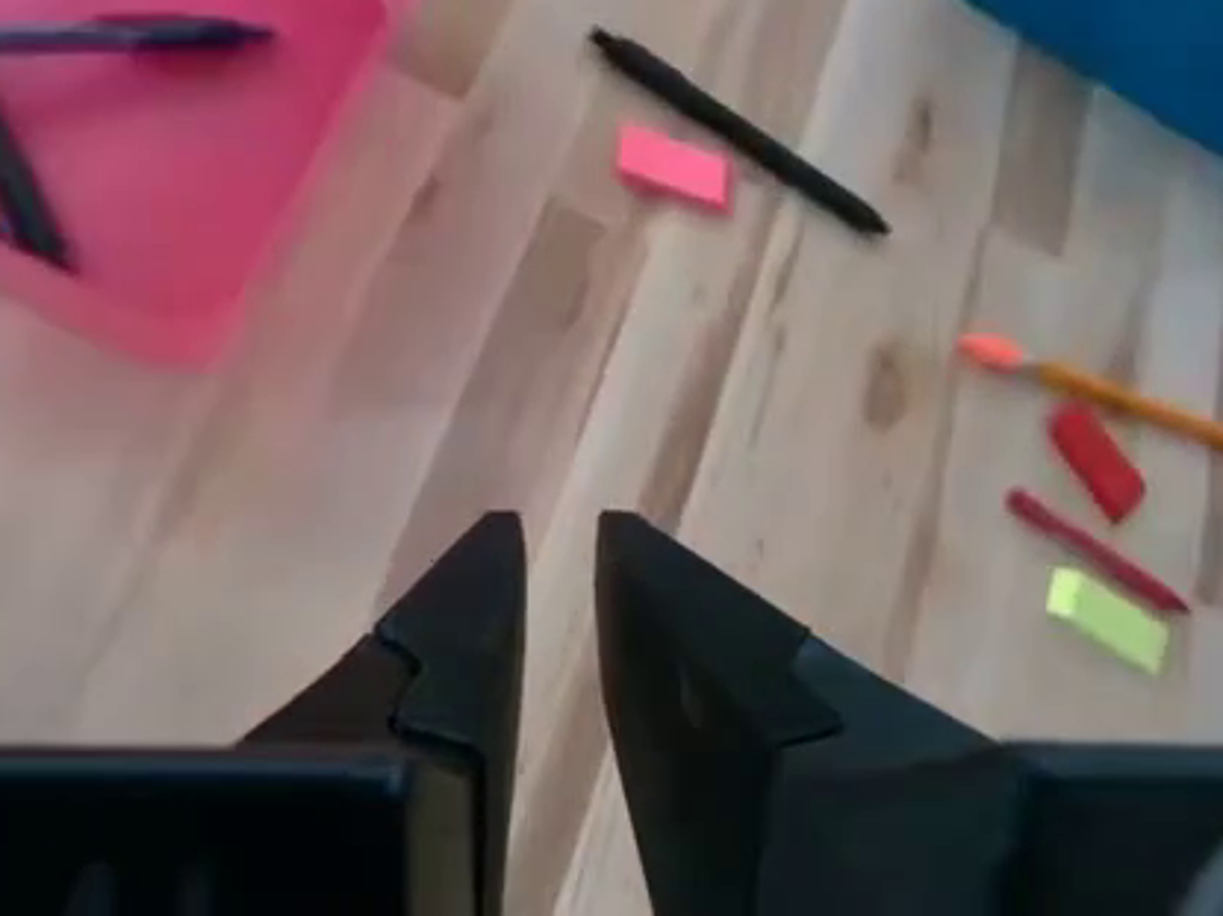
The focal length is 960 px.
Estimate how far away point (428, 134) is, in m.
0.353
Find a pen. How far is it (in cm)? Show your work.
Location: (652, 75)
Edge pixels: (592, 32), (886, 233)
Span in pixels = √((886 - 592)² + (233 - 32)²) = 356 px
Actual span ≈ 14.7 cm
Depth = focal length × actual span / span in pixels = 960 × 14.7 / 356 = 39.6 cm
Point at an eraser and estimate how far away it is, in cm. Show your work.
Location: (667, 166)
Edge pixels: (619, 149), (728, 186)
Span in pixels = √((728 - 619)² + (186 - 149)²) = 115 px
Actual span ≈ 4.6 cm
Depth = focal length × actual span / span in pixels = 960 × 4.6 / 115 = 38.4 cm
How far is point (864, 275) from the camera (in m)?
0.388
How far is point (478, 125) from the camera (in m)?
0.359
